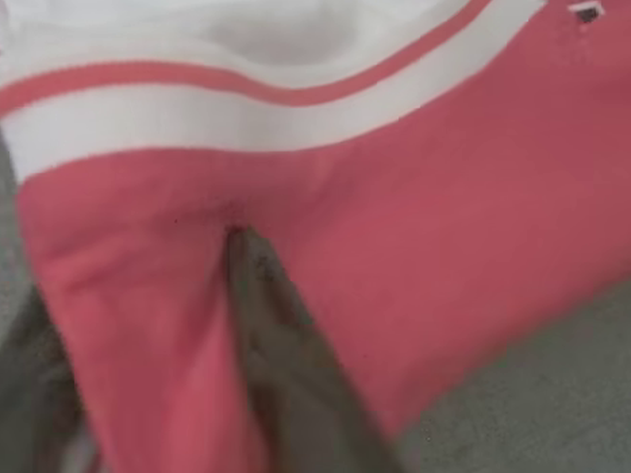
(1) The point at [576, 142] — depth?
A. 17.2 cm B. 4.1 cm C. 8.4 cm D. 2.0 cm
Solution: A.
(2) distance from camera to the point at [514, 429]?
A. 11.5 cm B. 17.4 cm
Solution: B.
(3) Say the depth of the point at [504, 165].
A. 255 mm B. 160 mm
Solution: B.
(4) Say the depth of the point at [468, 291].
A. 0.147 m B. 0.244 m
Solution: A.
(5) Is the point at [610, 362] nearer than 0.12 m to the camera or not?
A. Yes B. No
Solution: B.
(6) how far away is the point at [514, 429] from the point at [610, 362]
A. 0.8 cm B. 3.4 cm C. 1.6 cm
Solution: B.
